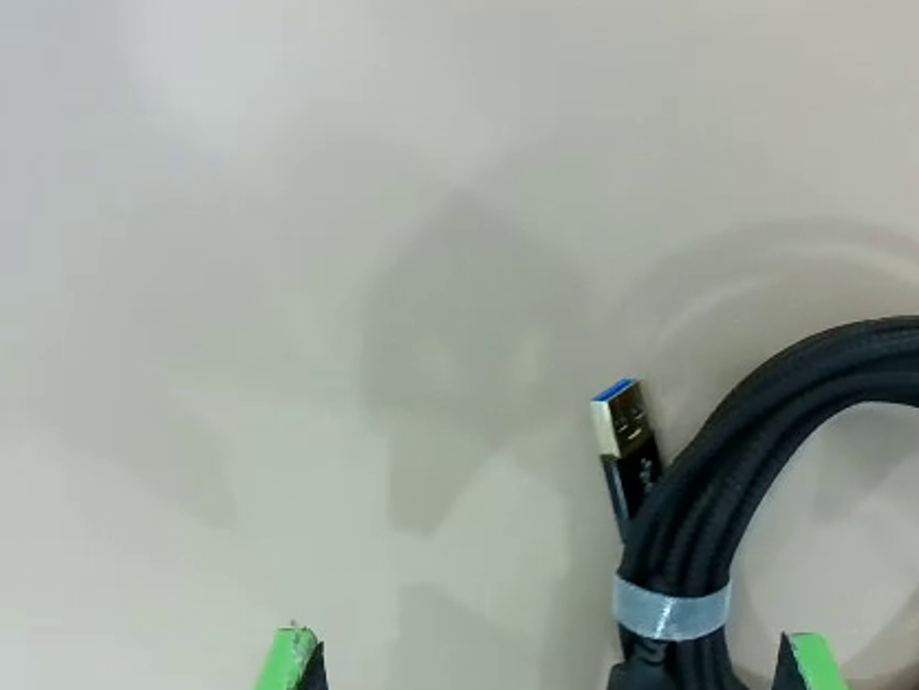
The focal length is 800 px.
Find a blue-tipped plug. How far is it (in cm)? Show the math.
Position in the image: (622, 433)
Opposite edges: (612, 386), (641, 502)
Size in the image = √((641 - 612)² + (502 - 386)²) = 120 px
Actual size ≈ 2.5 cm
Depth = focal length × actual size / size in the image = 800 × 2.5 / 120 = 16.7 cm
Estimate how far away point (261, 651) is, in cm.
18.6
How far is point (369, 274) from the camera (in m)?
0.159
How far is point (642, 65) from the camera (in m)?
0.146
